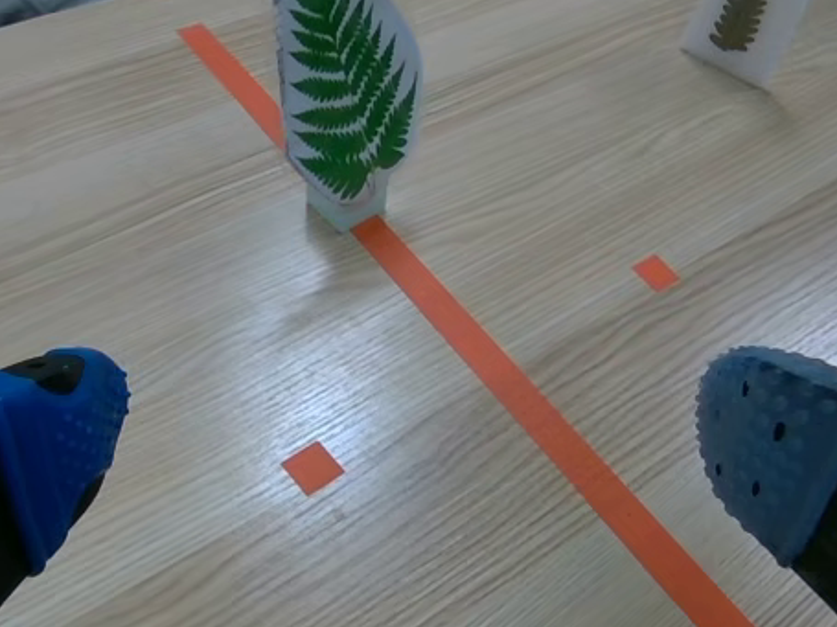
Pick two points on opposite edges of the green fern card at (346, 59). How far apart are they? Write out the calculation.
Physical size ≈ 5.8 cm
Opposite edges: (278, 65), (418, 53)
Size in the image = √((418 − 278)² + (65 − 53)²) = 141 px
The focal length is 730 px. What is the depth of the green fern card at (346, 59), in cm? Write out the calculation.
Depth = focal length × physical size ÷ size in the image = 730 × 5.8 ÷ 141 = 30.0 cm
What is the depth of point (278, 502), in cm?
29.4
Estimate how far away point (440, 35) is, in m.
0.469
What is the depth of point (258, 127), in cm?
41.5
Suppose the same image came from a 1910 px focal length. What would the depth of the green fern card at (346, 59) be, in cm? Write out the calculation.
Depth = focal length × physical size ÷ size in the image = 1910 × 5.8 ÷ 141 = 78.6 cm
